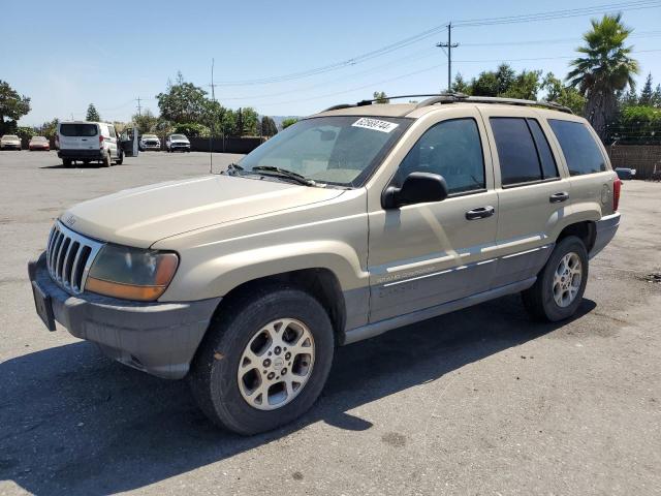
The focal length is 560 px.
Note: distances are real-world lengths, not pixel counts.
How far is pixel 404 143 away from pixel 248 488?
7.10 ft

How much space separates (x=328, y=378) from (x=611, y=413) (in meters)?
1.75

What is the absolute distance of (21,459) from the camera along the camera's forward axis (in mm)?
2789

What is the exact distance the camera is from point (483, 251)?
3.98 m

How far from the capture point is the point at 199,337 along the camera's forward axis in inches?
108

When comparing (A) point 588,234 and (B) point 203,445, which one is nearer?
(B) point 203,445

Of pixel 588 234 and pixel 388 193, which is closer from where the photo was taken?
pixel 388 193

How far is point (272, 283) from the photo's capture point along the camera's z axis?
3014mm

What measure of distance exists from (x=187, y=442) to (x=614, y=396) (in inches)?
105

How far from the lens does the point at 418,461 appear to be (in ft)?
9.38

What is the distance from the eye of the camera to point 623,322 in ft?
16.7

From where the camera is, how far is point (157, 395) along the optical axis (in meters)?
3.48

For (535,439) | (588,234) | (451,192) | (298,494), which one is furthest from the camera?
(588,234)

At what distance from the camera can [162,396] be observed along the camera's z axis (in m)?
3.46

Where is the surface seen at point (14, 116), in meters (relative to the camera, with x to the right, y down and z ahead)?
(-34.39, -14.35, 61.47)

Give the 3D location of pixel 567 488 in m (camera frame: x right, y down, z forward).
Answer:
(1.12, 1.14, 2.67)

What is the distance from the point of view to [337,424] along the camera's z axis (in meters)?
3.20

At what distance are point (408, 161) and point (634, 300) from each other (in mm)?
3648

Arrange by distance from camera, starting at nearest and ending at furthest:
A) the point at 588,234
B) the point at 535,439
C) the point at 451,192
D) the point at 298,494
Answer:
the point at 298,494 → the point at 535,439 → the point at 451,192 → the point at 588,234

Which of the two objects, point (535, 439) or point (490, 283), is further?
point (490, 283)

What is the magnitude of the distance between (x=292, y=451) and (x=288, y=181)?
159 centimetres

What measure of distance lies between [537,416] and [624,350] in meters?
1.54

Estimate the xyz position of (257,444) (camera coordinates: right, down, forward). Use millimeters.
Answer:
(-385, 1040, 2982)
